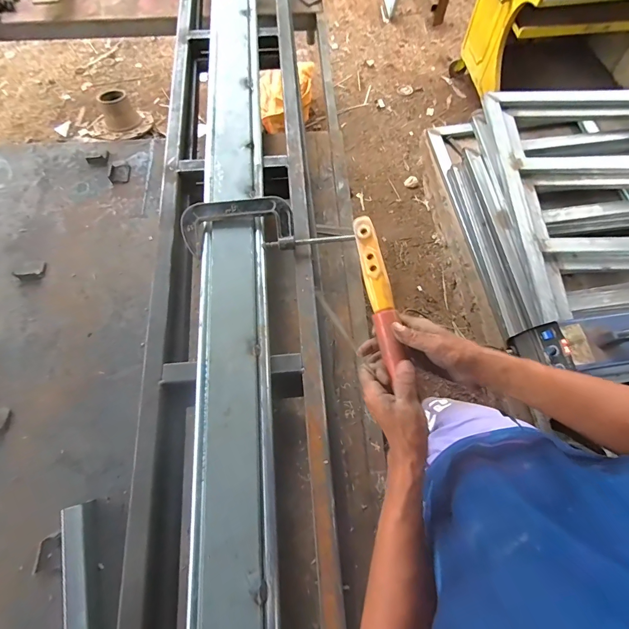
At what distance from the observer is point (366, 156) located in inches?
81.01

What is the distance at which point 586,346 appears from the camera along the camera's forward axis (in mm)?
851

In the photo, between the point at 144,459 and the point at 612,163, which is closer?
the point at 144,459

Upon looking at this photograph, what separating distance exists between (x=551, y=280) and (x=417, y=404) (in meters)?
1.091

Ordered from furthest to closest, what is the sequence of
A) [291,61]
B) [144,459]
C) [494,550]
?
[291,61]
[144,459]
[494,550]

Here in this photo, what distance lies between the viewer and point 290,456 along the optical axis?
0.716m

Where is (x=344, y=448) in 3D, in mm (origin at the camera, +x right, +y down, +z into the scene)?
(65, 293, 737)

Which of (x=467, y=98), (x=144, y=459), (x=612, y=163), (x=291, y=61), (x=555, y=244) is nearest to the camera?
(x=144, y=459)

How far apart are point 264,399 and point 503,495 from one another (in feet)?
1.300

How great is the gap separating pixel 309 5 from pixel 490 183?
1.008 meters

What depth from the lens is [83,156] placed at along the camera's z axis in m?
1.027

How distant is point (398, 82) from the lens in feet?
7.423

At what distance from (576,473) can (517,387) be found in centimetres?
11.8

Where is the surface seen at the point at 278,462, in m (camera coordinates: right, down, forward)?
(-0.075, 0.309, 0.699)

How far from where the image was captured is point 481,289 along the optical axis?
4.900ft

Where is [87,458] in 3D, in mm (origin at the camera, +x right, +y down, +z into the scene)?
(-474, 301, 701)

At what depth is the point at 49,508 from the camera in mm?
656

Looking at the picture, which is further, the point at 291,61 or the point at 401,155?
the point at 401,155

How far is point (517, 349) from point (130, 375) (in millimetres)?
1073

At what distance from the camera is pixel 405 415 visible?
396 mm

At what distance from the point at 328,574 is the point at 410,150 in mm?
2137

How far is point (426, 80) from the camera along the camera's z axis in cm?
226.4

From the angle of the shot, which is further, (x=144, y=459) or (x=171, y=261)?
(x=171, y=261)
